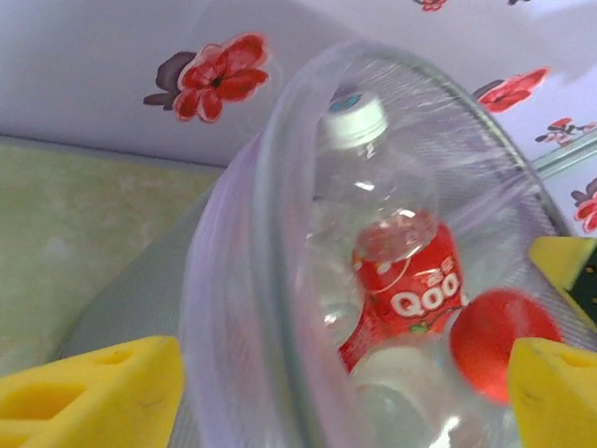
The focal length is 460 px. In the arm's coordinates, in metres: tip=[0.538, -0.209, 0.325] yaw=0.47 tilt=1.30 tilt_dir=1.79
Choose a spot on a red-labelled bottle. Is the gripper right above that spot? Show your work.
Red-labelled bottle: pixel (403, 282)
Where the gripper would land: below the picture
Error right in the picture ≈ 0.107 m
Error up in the picture ≈ 0.080 m
Picture right, in the arm's axes = (cos(yaw), sin(yaw)) = (cos(0.47), sin(0.47)) = (0.892, 0.453)
Picture up, in the arm's axes = (-sin(yaw), cos(yaw)) = (-0.453, 0.892)
Move = error right * picture right + error up * picture up = 0.107 * (0.892, 0.453) + 0.080 * (-0.453, 0.892) = (0.059, 0.120) m
New position = tip + move = (0.538, -0.209) + (0.059, 0.120) = (0.597, -0.089) m
Length of the move = sqrt(0.059^2 + 0.120^2) = 0.134 m
Lined up (within 0.02 m)? 0.134 >= 0.02, so no
